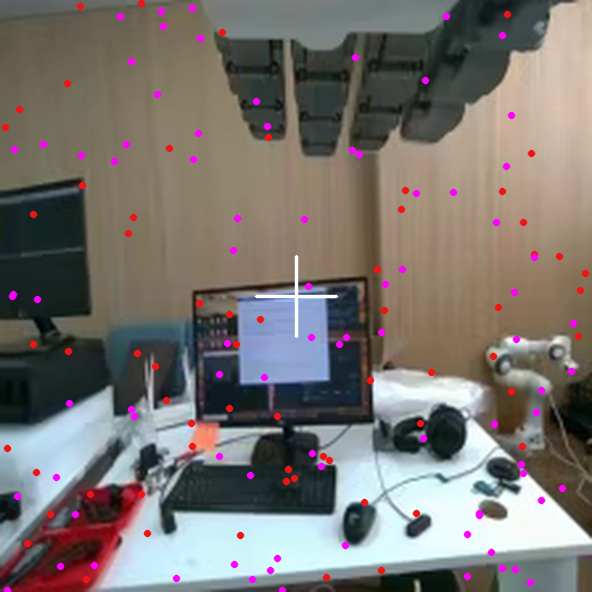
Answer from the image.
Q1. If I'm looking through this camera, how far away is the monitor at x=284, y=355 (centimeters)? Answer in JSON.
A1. {"estimate_cm": 108.9}

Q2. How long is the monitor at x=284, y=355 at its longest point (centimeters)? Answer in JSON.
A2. {"estimate_cm": 52.4}

